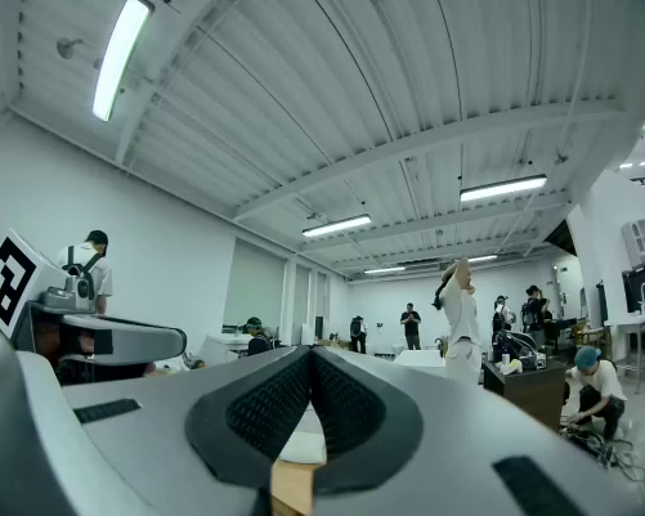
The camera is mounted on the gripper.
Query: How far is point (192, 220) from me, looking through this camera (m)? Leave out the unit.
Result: 2.60
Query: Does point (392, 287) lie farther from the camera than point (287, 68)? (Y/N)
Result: Y
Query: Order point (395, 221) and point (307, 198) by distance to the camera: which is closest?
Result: point (307, 198)
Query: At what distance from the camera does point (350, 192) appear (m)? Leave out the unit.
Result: 2.62
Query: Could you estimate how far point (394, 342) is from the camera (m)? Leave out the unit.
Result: 5.20
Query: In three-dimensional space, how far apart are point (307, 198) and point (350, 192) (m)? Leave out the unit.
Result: 0.66
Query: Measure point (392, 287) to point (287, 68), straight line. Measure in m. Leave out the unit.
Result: 5.54
